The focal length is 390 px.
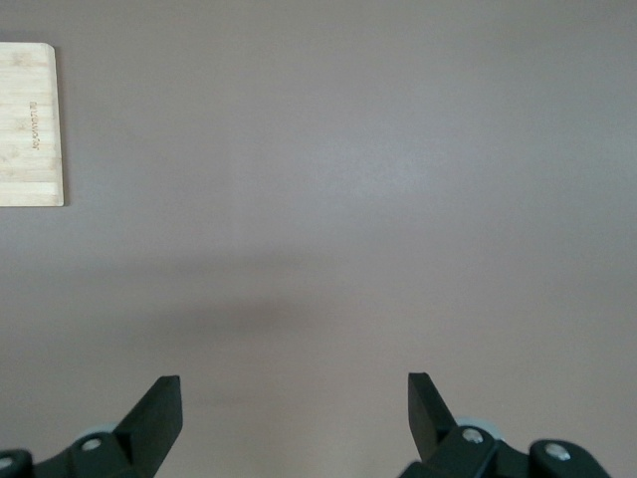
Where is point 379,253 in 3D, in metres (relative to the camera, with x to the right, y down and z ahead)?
(0.093, 0.020, 0.614)

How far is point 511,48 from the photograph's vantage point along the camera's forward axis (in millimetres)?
590

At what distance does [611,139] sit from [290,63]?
1.704ft

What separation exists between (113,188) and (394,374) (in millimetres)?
538

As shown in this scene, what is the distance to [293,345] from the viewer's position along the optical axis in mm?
624

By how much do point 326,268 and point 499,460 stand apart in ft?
1.695

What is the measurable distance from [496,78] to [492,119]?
0.063 meters

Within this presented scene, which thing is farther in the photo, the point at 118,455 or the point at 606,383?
the point at 606,383

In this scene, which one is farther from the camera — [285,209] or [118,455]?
[285,209]

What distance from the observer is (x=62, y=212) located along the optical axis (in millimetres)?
600

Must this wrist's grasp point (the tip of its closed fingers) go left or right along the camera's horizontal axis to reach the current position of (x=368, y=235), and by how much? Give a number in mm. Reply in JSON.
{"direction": "right", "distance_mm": 86}

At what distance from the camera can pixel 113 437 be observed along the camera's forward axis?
0.112 meters

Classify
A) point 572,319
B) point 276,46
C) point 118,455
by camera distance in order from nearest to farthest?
point 118,455, point 276,46, point 572,319

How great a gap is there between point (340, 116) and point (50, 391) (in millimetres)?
647

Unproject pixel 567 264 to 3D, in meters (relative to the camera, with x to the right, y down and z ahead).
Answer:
(0.400, 0.039, 0.619)

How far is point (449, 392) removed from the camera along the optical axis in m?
0.634

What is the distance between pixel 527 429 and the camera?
64.1 centimetres

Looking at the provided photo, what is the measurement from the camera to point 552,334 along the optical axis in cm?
62.8

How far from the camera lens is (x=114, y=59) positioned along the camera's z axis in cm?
58.3

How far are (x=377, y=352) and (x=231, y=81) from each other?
0.486 meters

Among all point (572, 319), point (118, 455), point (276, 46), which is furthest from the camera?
point (572, 319)

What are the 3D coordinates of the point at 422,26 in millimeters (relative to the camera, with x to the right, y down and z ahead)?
(155, -328, 586)

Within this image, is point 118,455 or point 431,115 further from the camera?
point 431,115

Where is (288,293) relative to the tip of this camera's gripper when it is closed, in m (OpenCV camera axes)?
(-0.042, 0.024, 0.453)

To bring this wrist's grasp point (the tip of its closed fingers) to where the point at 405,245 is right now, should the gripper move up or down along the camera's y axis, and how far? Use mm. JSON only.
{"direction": "up", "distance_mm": 52}

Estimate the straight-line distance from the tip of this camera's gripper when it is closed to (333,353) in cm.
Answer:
47.9

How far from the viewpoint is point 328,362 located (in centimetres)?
62.7
